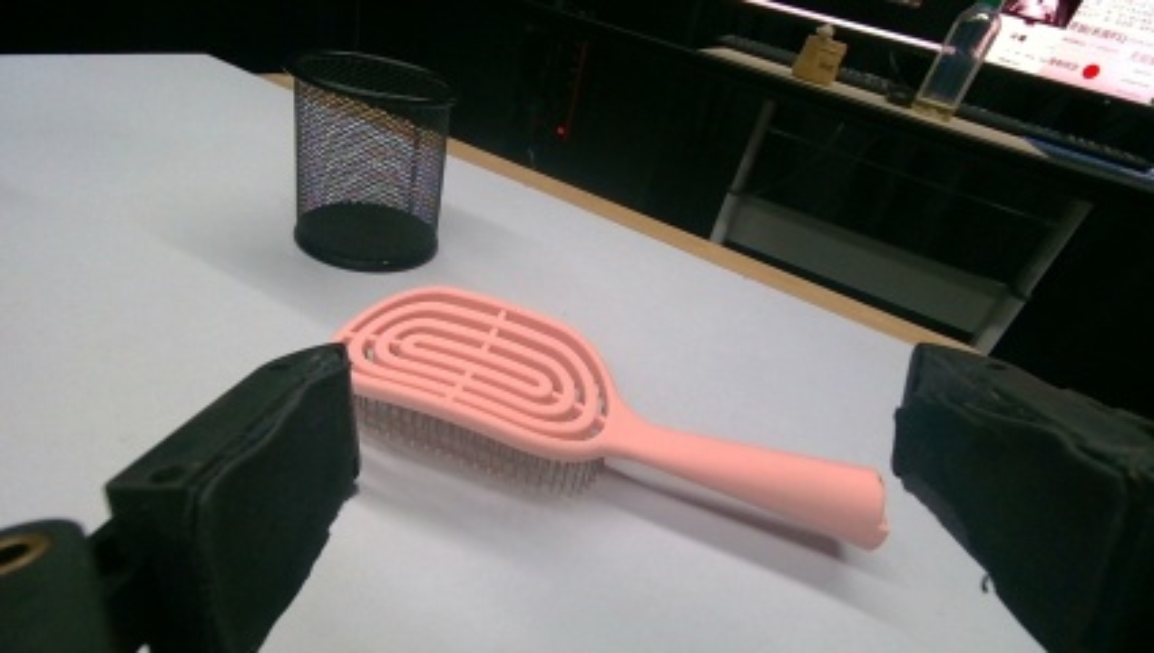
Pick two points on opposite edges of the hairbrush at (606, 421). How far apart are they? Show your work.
Actual size ≈ 21.2 cm
Endpoints: (340, 335), (883, 512)
Size in pixels = √((883 − 340)² + (512 − 335)²) = 571 px
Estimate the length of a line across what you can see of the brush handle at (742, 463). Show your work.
Actual size ≈ 10.3 cm
Endpoints: (612, 417), (884, 514)
Size in pixels = √((884 − 612)² + (514 − 417)²) = 289 px
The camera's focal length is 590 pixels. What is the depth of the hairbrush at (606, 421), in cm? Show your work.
Depth = focal length × actual size / size in pixels = 590 × 21.2 / 571 = 21.9 cm
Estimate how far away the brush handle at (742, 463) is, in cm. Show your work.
Depth = focal length × actual size / size in pixels = 590 × 10.3 / 289 = 21.0 cm
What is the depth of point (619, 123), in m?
1.80
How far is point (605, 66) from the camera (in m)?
1.76
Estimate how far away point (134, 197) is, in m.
0.34
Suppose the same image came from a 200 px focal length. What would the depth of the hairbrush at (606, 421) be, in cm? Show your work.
Depth = focal length × actual size / size in pixels = 200 × 21.2 / 571 = 7.4 cm
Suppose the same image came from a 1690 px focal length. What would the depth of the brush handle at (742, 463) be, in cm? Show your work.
Depth = focal length × actual size / size in pixels = 1690 × 10.3 / 289 = 60.2 cm
